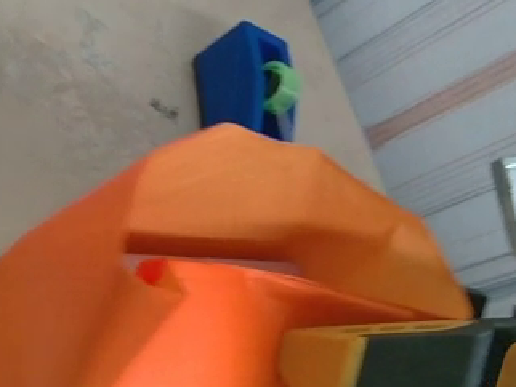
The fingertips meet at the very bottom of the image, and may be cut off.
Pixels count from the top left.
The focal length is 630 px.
finger-to-paper at <148, 362> gap	9.5 centimeters.
